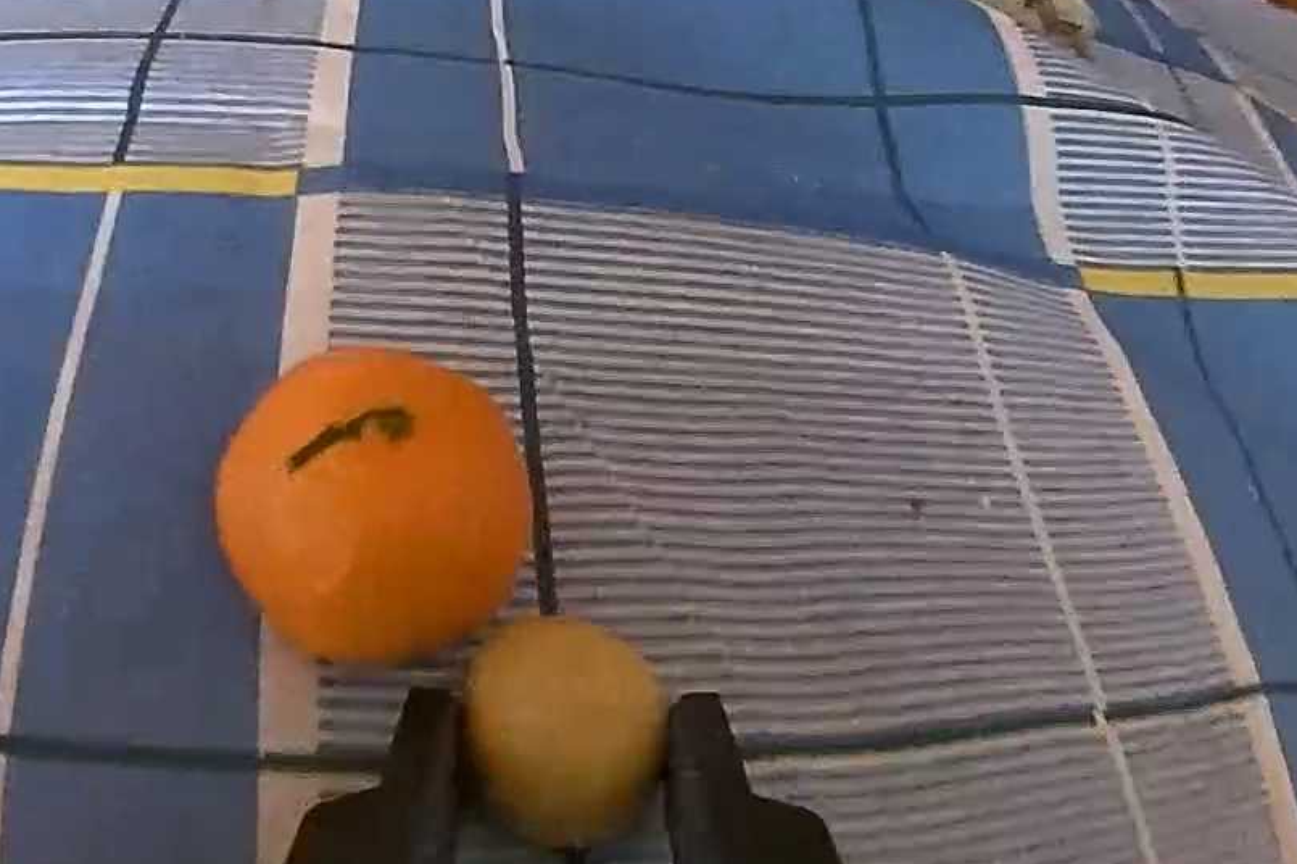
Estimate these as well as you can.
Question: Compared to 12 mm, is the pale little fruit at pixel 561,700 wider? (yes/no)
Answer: yes

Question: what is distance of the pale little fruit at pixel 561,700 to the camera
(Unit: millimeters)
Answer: 115

